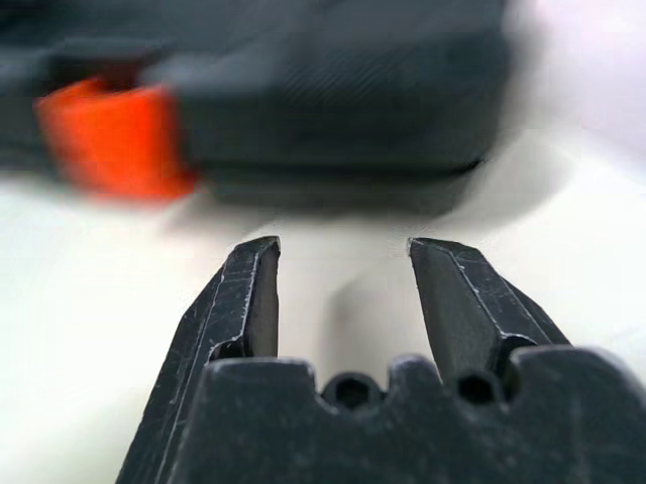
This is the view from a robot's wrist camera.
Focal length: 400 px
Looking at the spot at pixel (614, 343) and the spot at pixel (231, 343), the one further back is the spot at pixel (614, 343).
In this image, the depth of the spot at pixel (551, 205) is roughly 153 mm.
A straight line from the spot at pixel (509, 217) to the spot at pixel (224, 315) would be 121 mm long.
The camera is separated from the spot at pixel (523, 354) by 59 mm.
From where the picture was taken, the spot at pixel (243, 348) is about 62 mm away.
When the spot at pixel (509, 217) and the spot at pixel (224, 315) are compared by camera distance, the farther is the spot at pixel (509, 217).
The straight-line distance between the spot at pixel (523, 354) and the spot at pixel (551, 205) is 115 mm.
